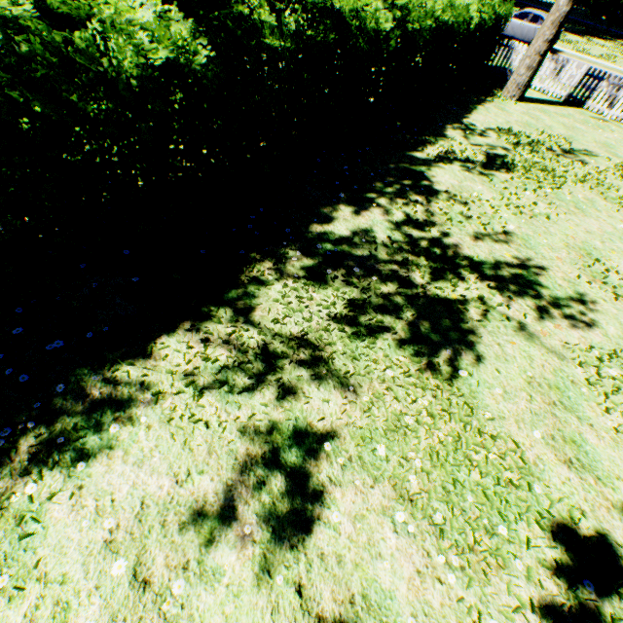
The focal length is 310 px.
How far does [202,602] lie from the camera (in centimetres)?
240

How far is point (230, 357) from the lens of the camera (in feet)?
12.0

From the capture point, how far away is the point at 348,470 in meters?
3.14

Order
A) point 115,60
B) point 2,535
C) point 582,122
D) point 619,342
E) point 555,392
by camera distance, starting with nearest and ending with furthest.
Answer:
1. point 2,535
2. point 115,60
3. point 555,392
4. point 619,342
5. point 582,122

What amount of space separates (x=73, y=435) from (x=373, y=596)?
302cm

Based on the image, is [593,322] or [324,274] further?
[593,322]

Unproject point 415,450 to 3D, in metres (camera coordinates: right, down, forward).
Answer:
(1.12, 1.50, 3.37)

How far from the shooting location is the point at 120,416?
10.2 ft

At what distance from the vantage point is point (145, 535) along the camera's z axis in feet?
8.46

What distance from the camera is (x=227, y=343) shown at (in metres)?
3.76

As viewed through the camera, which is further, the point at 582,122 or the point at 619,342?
the point at 582,122

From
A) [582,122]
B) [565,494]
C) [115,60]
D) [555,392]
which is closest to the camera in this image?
[115,60]

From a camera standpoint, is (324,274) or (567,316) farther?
(567,316)

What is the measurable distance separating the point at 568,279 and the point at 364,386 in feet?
15.8

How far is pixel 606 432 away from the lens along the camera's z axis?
3904 mm

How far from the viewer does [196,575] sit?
2482 millimetres

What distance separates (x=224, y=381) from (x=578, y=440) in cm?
429

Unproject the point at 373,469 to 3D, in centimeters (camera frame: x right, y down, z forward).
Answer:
(63, 162, 319)

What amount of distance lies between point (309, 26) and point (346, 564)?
272 inches

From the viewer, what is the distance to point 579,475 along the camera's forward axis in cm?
351

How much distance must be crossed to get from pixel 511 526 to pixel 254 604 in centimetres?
247

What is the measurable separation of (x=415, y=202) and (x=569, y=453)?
492 cm

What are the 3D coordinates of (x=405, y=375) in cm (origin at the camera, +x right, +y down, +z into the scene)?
(116, 79, 385)
